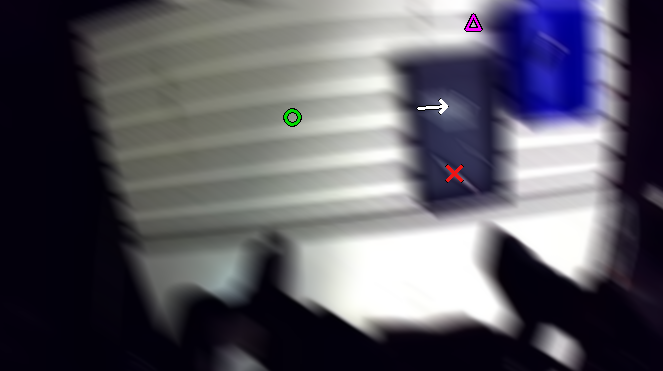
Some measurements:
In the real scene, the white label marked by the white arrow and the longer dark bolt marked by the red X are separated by nine centimetres, point to point.
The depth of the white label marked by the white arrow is fifty-two centimetres.
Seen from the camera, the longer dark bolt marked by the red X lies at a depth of fifty-five centimetres.
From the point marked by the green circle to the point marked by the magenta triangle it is twenty-eight centimetres.
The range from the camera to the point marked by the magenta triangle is fifty centimetres.
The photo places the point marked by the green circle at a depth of fifty-three centimetres.
